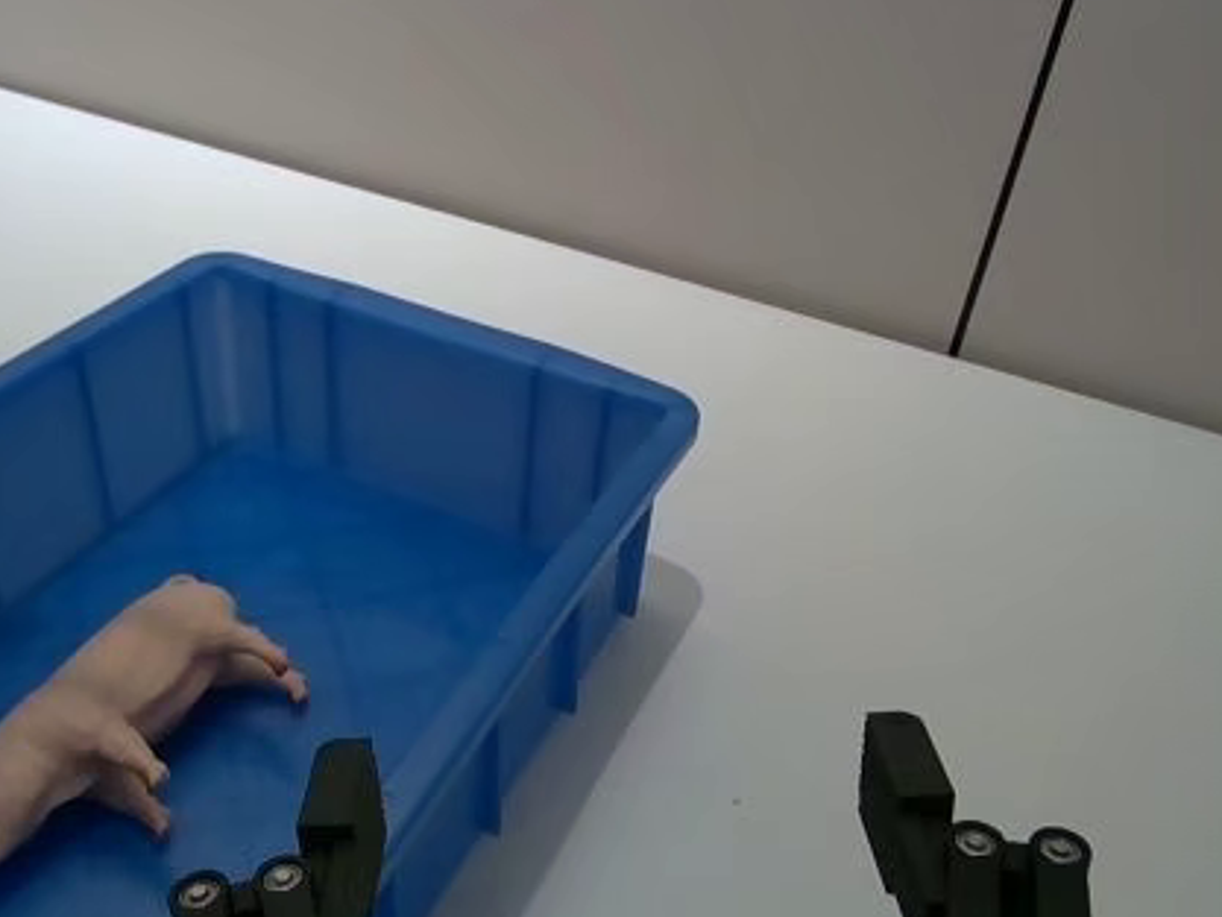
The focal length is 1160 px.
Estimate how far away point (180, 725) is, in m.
0.31
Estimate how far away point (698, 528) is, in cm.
40.5
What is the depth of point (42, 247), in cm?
51.7
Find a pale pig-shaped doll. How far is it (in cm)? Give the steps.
Position in the image: (80, 733)
Edges: (57, 671), (162, 832)
Size in pixels = √((162 − 57)² + (832 − 671)²) = 192 px
Physical size ≈ 4.8 cm
Distance from the camera = focal length × physical size / size in pixels = 1160 × 4.8 / 192 = 29.0 cm
